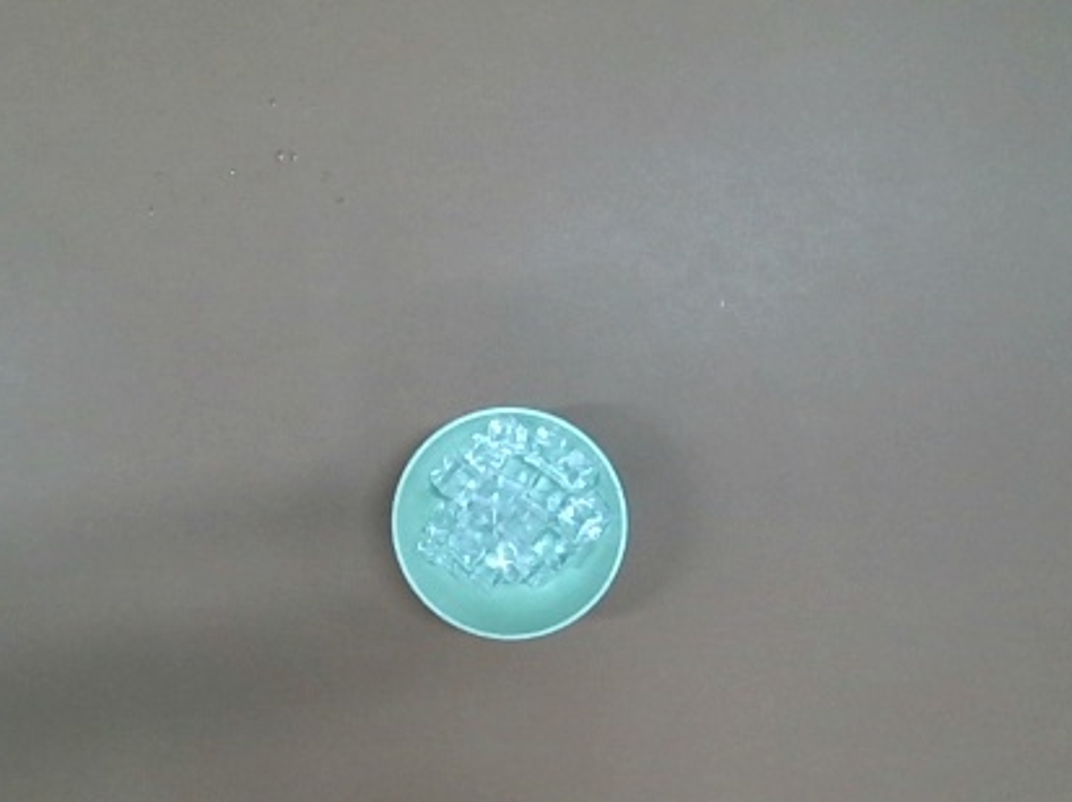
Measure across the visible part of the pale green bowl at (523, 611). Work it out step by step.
Physical size ≈ 13.5 cm
Opposite edges: (393, 524), (626, 524)
Apparent size = 626 - 393 = 233 px
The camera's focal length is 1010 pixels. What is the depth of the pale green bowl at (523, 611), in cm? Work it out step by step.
Distance = focal length · physical size / apparent size = 1010 · 13.5 / 233 = 58.5 cm
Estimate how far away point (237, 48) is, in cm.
58.6
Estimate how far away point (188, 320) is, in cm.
61.1
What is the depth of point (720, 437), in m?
0.616
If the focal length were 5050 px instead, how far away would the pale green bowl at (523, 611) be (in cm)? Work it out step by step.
Distance = focal length · physical size / apparent size = 5050 · 13.5 / 233 = 292.6 cm
